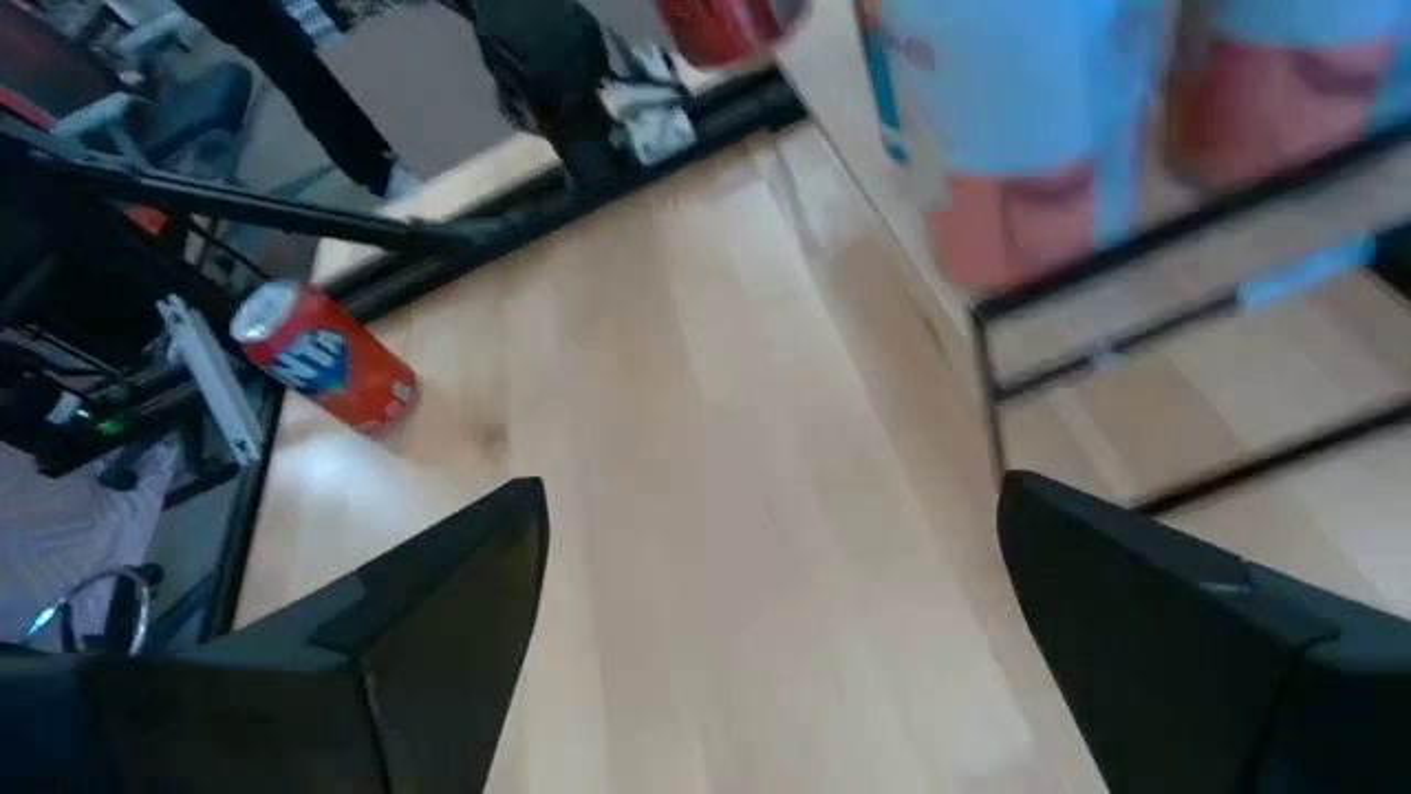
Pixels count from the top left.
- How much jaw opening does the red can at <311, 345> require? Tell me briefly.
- Around 63 mm, I'd say.
